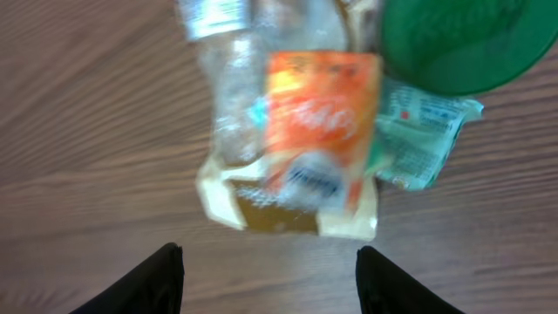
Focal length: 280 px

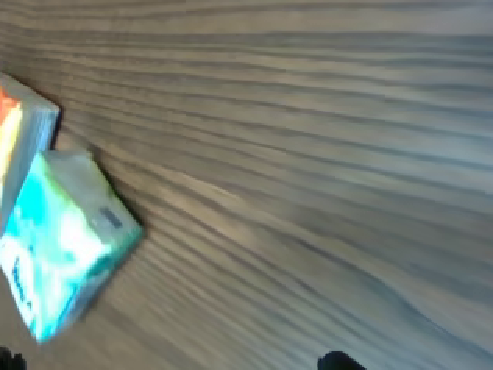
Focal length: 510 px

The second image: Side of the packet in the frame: left.
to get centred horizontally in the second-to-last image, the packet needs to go left.
